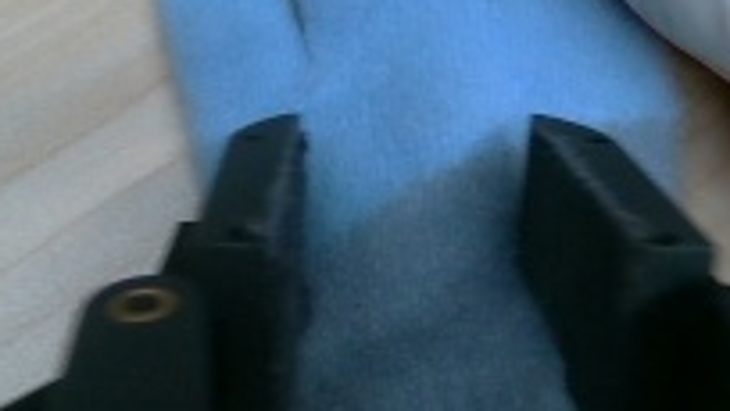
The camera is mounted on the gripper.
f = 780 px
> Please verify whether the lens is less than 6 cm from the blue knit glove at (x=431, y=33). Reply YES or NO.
NO
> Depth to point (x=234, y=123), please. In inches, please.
Maybe 4.3 in.
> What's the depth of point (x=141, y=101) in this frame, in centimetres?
That's 12.2 cm.
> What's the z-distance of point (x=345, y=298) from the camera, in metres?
It's about 0.093 m away.
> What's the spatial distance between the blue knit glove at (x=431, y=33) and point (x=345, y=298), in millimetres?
Straight line: 37 mm.
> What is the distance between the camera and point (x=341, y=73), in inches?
Estimated at 4.0 in.
